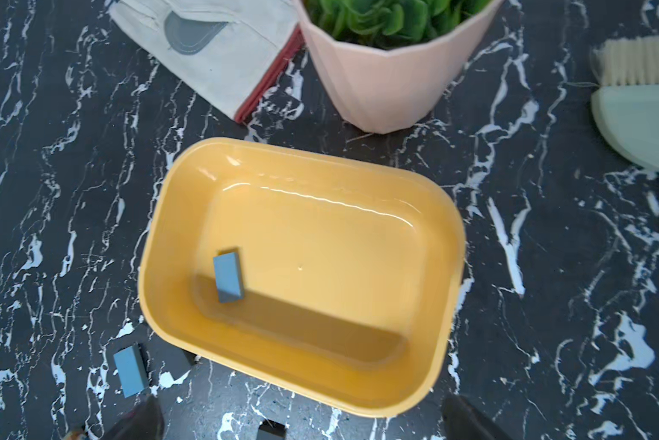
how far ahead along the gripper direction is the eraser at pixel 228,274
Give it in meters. About 0.178 m, forward only.
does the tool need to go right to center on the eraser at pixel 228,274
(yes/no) no
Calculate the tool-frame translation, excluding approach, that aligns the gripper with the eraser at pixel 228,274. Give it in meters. The sideways and vertical offset from the gripper's axis to the eraser at pixel 228,274 is 0.078 m left and 0.061 m down.
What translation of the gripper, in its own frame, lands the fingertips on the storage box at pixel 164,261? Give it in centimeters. The gripper should go 13.2 cm left, 4.2 cm down and 16.7 cm forward.
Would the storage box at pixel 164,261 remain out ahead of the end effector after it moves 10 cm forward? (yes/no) yes
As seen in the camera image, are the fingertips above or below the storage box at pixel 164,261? In the camera image, the fingertips are below the storage box at pixel 164,261.
